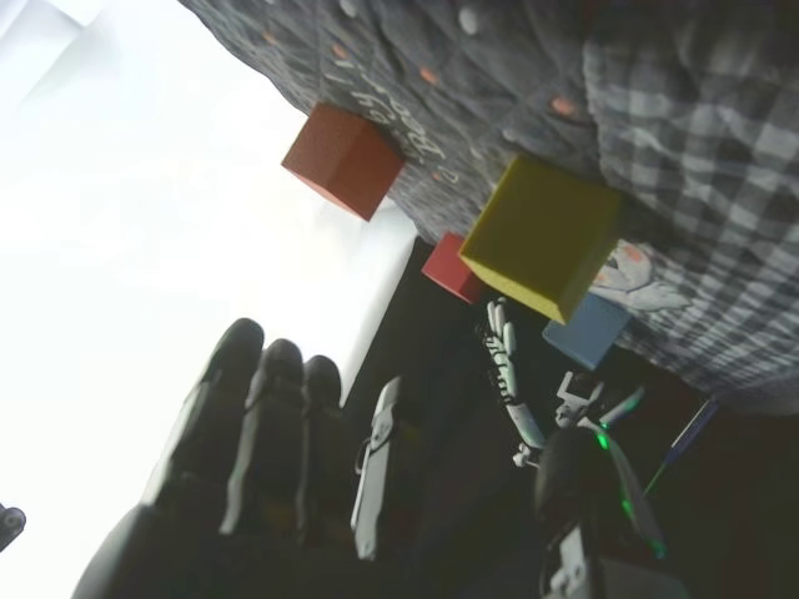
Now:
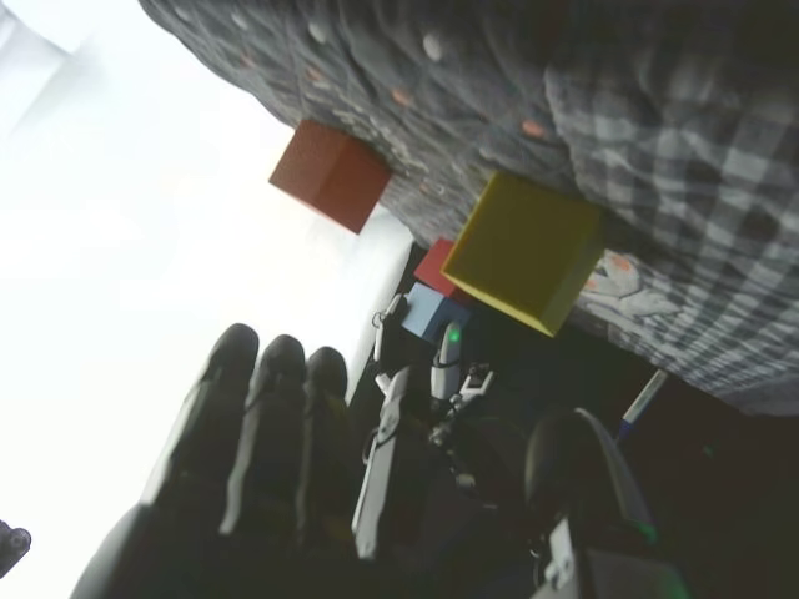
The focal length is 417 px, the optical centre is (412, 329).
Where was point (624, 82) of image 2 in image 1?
[664, 56]
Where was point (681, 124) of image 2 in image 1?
[717, 99]
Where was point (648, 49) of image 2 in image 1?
[691, 22]
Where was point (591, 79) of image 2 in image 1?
[631, 52]
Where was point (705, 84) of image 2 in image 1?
[747, 57]
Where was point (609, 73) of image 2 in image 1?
[650, 46]
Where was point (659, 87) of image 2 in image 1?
[700, 61]
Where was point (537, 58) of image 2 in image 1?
[577, 30]
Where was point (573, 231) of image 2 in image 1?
[594, 215]
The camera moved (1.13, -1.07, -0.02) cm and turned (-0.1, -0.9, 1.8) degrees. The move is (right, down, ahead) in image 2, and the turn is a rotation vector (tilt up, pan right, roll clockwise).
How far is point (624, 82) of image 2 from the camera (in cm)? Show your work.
Match in image 1: (664, 56)
Lens distortion: too large to triangulate
Depth by eye: about 10.9 cm
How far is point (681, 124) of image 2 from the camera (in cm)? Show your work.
Match in image 1: (717, 99)
Lens distortion: too large to triangulate
Depth by eye: about 10.9 cm
